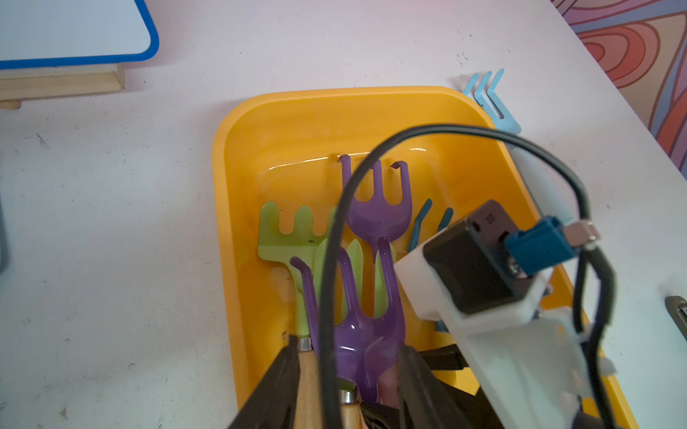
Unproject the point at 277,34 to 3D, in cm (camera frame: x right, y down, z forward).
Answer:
(-8.0, -20.5, 31.5)

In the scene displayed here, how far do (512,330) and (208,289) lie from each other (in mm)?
204

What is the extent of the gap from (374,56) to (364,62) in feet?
0.066

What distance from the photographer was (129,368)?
17.9 centimetres

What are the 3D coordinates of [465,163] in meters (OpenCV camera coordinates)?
(0.127, -0.049, 0.266)

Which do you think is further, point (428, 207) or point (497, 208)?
point (428, 207)

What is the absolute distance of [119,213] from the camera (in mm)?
210

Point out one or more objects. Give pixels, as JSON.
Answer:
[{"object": "wooden handle", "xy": [308, 388]}]

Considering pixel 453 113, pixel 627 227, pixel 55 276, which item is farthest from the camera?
pixel 627 227

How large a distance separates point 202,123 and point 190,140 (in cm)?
2.1

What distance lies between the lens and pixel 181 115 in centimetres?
24.9

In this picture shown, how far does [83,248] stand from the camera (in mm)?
196

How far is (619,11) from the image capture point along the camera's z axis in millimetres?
475

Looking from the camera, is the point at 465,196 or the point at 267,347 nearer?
the point at 267,347

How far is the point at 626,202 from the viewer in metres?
0.361

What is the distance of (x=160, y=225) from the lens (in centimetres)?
21.3

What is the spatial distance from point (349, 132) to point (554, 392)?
22.8cm

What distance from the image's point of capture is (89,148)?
22.1cm
